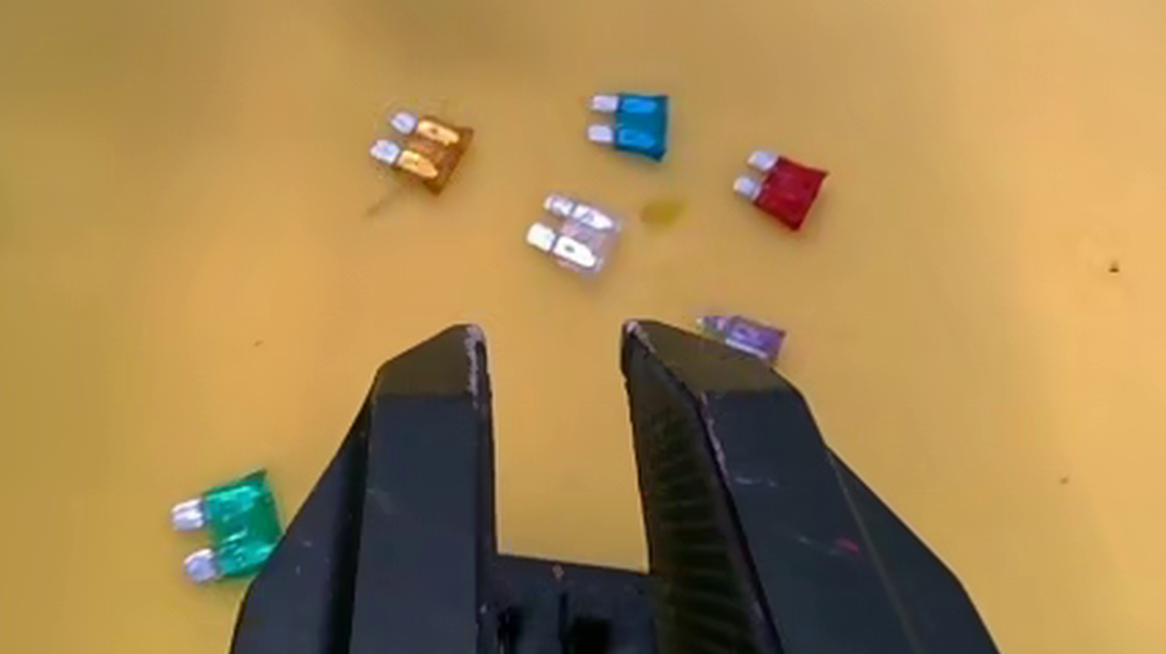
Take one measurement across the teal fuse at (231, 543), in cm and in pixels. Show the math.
Real span ≈ 1.6 cm
Edges: (216, 488), (240, 575)
Apparent span = √((240 - 216)² + (575 - 488)²) = 90 px
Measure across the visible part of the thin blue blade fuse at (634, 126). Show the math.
Real span ≈ 1.9 cm
Edges: (589, 126), (666, 126)
Apparent span = 666 - 589 = 77 px
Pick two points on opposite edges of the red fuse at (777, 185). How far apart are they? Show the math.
Real span ≈ 1.6 cm
Edges: (752, 172), (811, 202)
Apparent span = √((811 - 752)² + (202 - 172)²) = 66 px
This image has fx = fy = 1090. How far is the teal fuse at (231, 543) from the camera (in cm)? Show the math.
Depth = focal length · real span / apparent span = 1090 · 1.6 / 90 = 19.4 cm
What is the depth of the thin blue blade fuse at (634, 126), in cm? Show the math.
Depth = focal length · real span / apparent span = 1090 · 1.9 / 77 = 26.9 cm
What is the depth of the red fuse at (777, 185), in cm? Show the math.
Depth = focal length · real span / apparent span = 1090 · 1.6 / 66 = 26.4 cm
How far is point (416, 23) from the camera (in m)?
0.267
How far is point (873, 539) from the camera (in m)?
0.069
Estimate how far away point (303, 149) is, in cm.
24.3
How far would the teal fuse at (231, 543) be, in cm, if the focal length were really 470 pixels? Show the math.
Depth = focal length · real span / apparent span = 470 · 1.6 / 90 = 8.4 cm
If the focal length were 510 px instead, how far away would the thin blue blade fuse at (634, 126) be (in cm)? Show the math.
Depth = focal length · real span / apparent span = 510 · 1.9 / 77 = 12.6 cm
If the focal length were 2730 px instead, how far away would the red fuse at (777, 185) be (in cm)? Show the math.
Depth = focal length · real span / apparent span = 2730 · 1.6 / 66 = 66.2 cm
